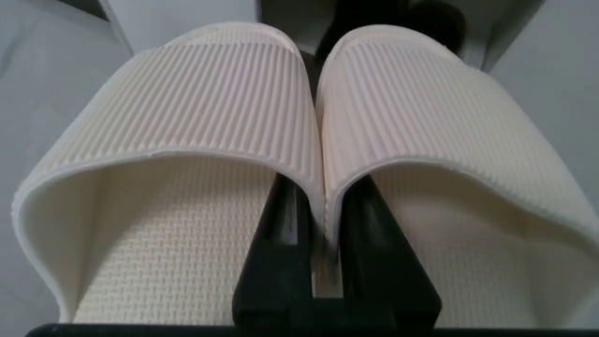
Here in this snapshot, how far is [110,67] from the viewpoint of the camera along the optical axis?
93.4 cm

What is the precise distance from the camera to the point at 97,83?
90.0 centimetres
